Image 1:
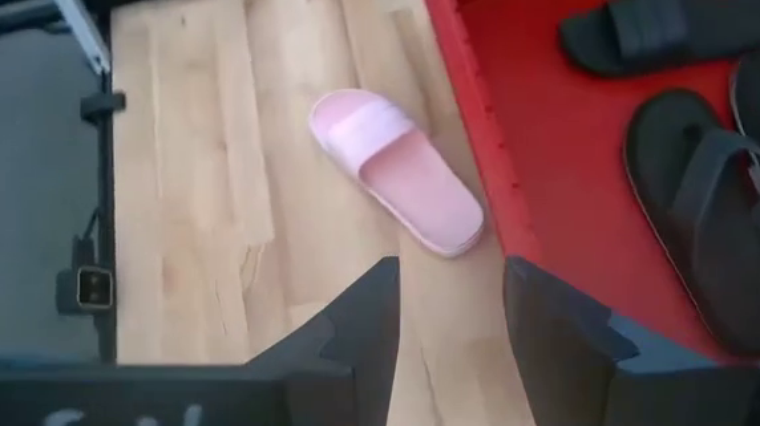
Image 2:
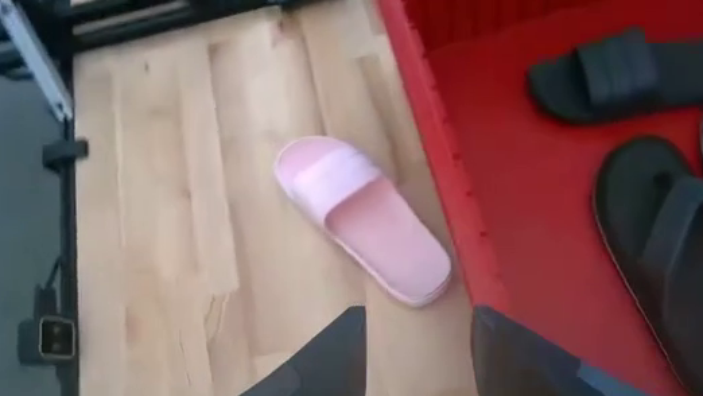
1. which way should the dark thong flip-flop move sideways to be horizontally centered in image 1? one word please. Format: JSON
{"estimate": "left"}
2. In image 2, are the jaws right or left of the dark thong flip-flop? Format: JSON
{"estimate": "left"}
